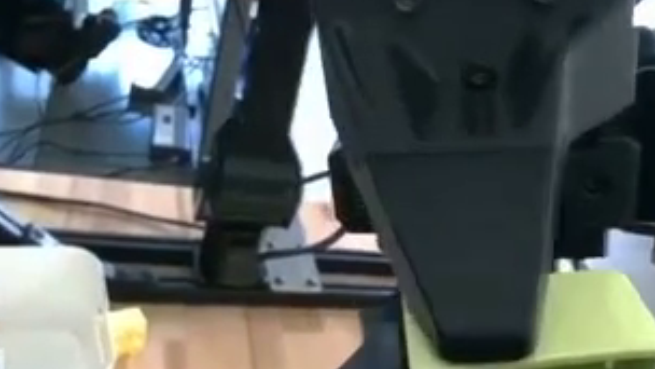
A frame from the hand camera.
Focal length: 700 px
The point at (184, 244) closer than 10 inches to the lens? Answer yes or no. no
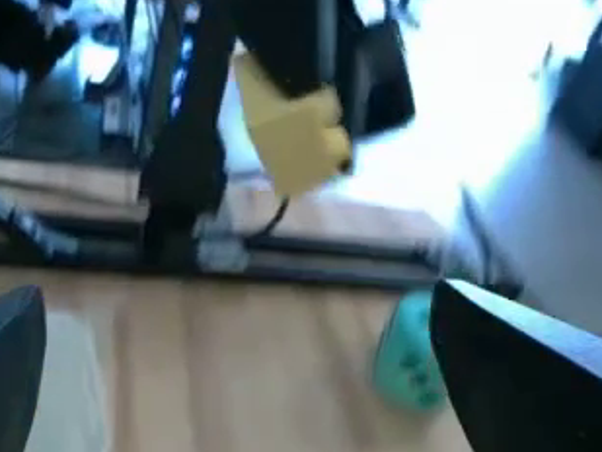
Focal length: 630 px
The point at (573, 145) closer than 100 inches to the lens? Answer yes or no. no
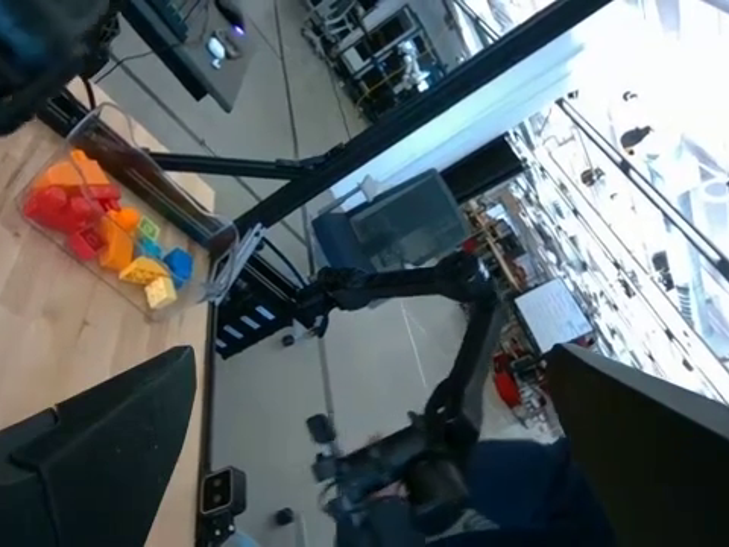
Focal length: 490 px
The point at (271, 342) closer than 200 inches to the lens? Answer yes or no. yes
